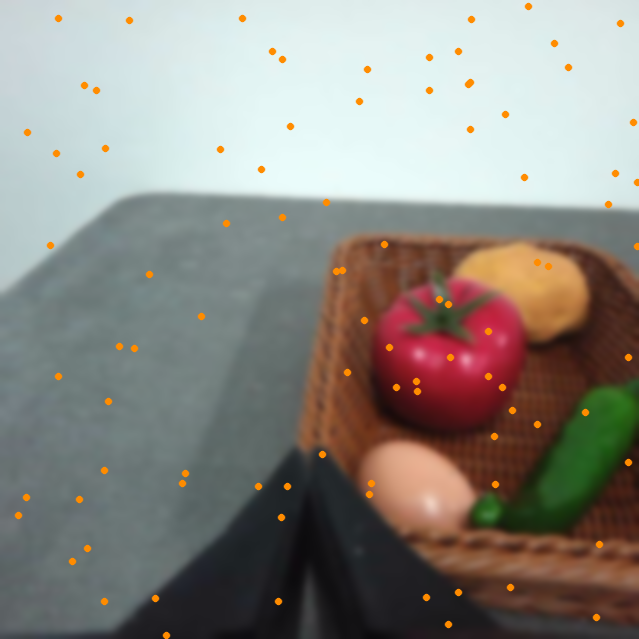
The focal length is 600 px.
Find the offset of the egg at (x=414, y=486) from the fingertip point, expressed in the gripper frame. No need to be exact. right: 4 cm, then down: 8 cm, then forward: 10 cm
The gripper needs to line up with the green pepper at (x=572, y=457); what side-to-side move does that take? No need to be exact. right: 12 cm
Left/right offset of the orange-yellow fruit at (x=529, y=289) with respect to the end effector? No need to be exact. right: 14 cm
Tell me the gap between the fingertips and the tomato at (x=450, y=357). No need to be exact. 19 cm
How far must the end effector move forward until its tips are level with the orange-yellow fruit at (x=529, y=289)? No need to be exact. 26 cm
